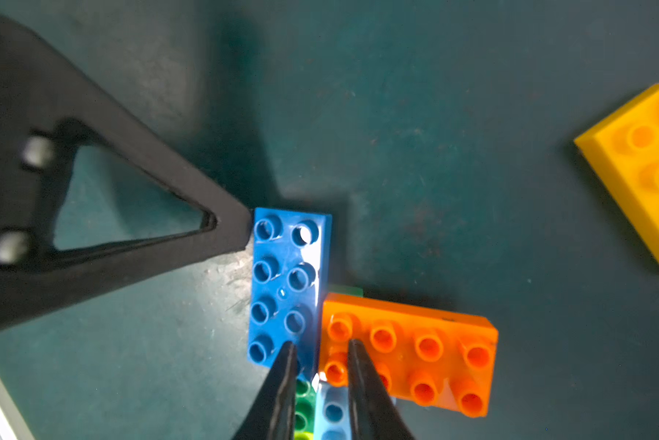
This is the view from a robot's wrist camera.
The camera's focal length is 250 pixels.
- the dark blue brick located at <286, 281> left-right relation to gripper: Left.
- the orange brick located at <415, 361> L/R: Right.
